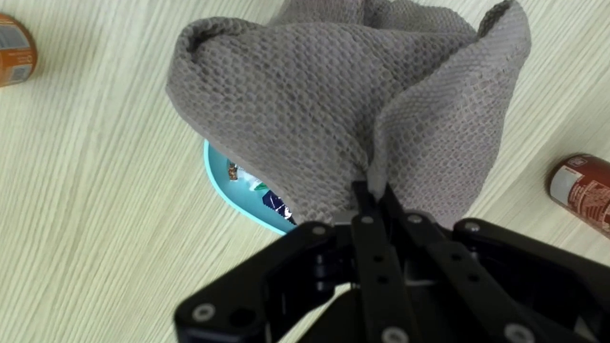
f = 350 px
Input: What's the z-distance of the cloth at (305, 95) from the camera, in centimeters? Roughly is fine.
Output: 16 centimeters
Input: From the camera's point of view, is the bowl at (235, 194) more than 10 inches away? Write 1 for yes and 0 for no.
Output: 1
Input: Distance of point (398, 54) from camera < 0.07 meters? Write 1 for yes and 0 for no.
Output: 0
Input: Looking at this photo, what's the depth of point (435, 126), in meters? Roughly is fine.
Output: 0.16 meters
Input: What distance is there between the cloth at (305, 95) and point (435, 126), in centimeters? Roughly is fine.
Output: 6 centimeters
